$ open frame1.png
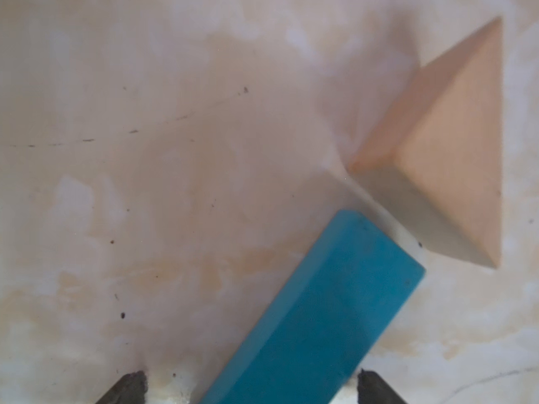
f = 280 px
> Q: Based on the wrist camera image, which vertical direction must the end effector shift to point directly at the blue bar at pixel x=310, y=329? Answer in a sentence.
The gripper, to aim squarely at the blue bar at pixel x=310, y=329, must move in the image up.
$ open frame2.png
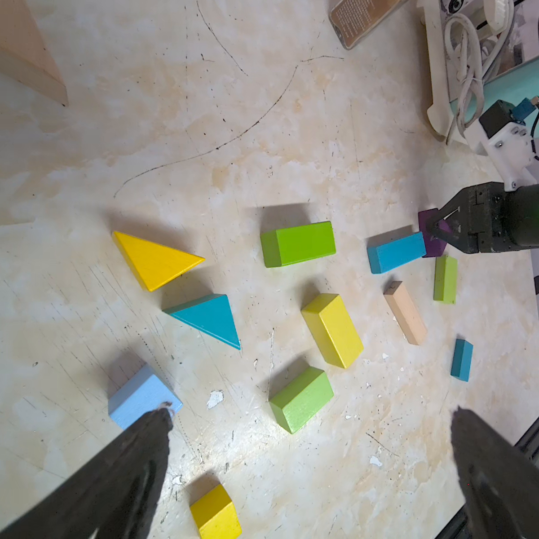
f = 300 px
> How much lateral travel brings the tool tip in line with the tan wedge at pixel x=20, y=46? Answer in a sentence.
The lateral move that lines the hand up with the tan wedge at pixel x=20, y=46 is 15.4 centimetres to the left.
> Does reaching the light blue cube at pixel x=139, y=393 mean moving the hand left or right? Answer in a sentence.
With the gripper as reference, the light blue cube at pixel x=139, y=393 sits to the left.
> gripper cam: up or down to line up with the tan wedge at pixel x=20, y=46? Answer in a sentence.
Aiming the end effector at the tan wedge at pixel x=20, y=46 requires, in the camera image, a move up.
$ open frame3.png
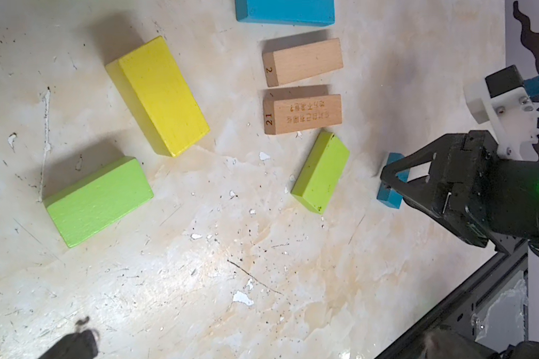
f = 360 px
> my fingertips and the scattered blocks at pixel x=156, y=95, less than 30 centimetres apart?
yes
